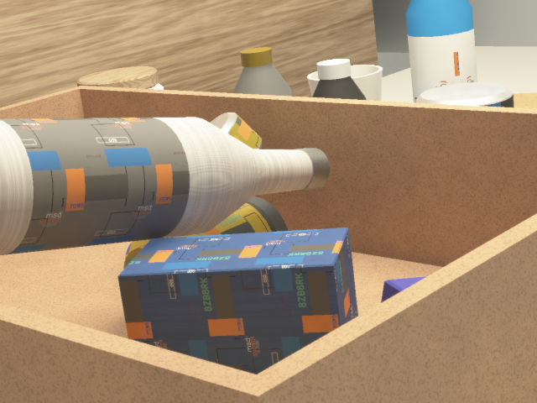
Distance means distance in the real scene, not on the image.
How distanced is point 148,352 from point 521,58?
4.052ft

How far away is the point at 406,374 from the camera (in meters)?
0.448

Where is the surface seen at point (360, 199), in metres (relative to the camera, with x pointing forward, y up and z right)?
(0.851, 0.002, 0.069)

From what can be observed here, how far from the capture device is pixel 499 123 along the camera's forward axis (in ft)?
2.457

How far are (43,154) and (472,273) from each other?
25.7cm

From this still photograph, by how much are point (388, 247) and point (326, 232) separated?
0.186 m

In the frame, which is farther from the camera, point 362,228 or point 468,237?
point 362,228

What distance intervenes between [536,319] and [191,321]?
0.678ft

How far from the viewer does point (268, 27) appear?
1663mm

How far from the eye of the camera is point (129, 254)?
76.7cm

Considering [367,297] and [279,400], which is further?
[367,297]

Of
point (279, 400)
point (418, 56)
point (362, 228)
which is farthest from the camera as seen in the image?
point (418, 56)

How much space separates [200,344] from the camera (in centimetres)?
64.5

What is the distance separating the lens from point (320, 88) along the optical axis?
3.352ft

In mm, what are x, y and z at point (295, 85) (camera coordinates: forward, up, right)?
(1720, 176, 41)

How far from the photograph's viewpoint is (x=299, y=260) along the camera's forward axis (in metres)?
0.628

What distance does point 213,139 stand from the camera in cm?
70.9

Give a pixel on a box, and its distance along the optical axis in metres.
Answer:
(240, 294), 0.631 metres
